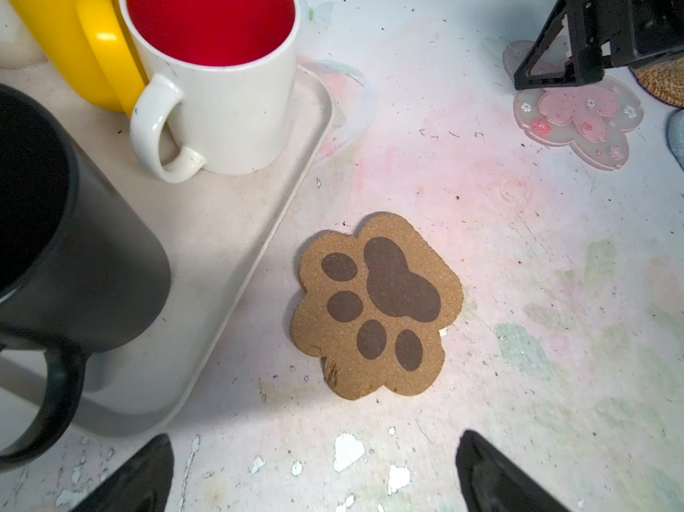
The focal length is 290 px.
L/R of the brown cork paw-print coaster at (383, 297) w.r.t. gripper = right
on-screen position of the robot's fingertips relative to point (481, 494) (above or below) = above
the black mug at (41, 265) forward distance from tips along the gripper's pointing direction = 13 millimetres
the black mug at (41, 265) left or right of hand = left
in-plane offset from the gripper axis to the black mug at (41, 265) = left 79 millimetres, up 52 millimetres
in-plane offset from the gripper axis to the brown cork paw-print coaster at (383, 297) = right 48 millimetres, down 20 millimetres
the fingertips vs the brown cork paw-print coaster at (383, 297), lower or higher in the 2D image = lower
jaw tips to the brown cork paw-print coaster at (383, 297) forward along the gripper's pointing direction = 112 millimetres
